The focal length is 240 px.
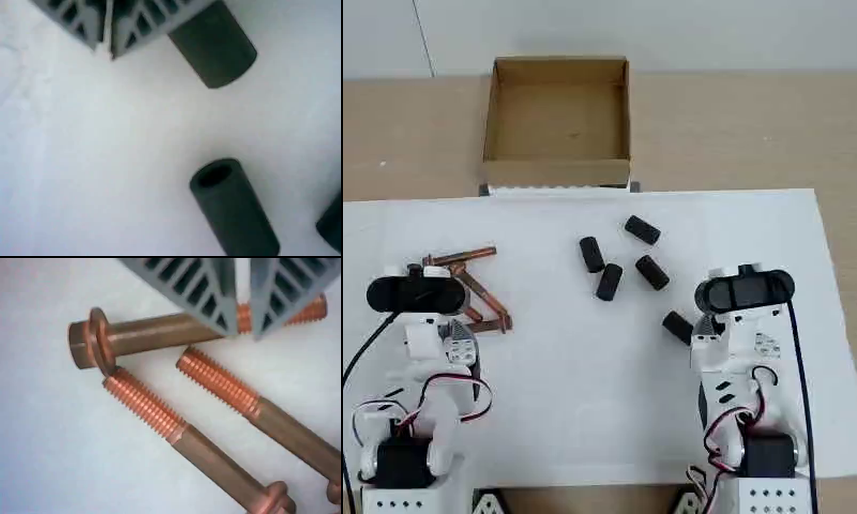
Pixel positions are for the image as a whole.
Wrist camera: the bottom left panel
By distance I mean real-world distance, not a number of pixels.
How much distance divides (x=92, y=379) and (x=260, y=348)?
0.127m

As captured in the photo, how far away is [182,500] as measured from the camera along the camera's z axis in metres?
0.153

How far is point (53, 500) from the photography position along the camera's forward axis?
148 mm

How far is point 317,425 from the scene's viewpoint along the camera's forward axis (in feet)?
0.563

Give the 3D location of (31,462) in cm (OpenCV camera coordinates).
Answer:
(-8.4, 5.0, 15.4)

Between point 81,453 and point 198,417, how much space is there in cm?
8.1

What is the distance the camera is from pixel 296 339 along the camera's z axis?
0.189 metres

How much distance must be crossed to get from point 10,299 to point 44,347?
50 millimetres

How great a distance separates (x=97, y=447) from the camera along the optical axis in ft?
0.521

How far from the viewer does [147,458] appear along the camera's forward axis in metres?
0.159

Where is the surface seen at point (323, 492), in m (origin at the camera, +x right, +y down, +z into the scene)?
(0.106, 0.073, 0.161)

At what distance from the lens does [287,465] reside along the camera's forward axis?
16.3 cm

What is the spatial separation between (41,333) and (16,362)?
27mm

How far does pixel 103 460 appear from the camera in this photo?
0.157 meters
